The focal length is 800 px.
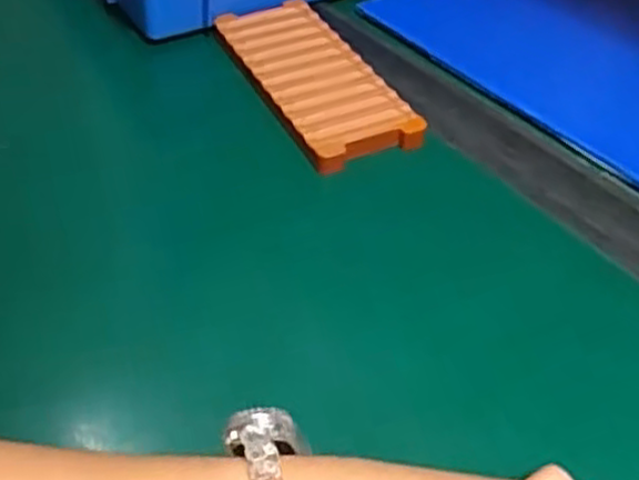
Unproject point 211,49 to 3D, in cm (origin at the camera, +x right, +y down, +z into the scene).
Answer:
(-8.0, -14.1, 57.5)

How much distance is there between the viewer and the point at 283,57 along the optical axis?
544 millimetres

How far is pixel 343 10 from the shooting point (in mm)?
640

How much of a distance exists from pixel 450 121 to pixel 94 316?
272mm

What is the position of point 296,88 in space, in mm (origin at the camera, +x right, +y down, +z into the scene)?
(-15, -100, 520)

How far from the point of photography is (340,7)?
643 mm

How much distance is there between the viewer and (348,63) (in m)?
0.540

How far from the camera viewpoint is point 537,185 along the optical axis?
0.477 metres

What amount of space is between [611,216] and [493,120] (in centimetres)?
10.2

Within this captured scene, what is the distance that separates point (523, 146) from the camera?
1.651 feet

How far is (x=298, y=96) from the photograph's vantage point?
1.686 feet

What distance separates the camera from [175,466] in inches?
10.55

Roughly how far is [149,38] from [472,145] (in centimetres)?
25.2

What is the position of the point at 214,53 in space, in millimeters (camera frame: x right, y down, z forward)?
(-77, -136, 570)

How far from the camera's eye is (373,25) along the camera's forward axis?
2.005 ft
